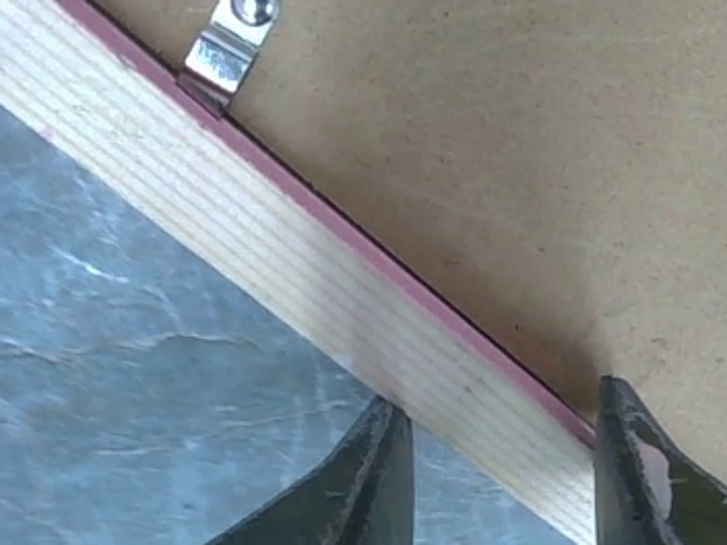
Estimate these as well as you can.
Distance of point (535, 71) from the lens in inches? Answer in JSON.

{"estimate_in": 5.2}

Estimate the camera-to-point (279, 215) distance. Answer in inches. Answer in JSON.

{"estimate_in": 5.5}

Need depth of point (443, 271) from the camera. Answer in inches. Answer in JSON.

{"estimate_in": 5.7}

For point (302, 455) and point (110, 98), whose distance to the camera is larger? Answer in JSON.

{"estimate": "point (302, 455)"}

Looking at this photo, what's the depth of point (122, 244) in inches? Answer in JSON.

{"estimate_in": 5.9}

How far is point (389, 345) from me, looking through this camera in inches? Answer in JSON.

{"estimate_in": 5.9}

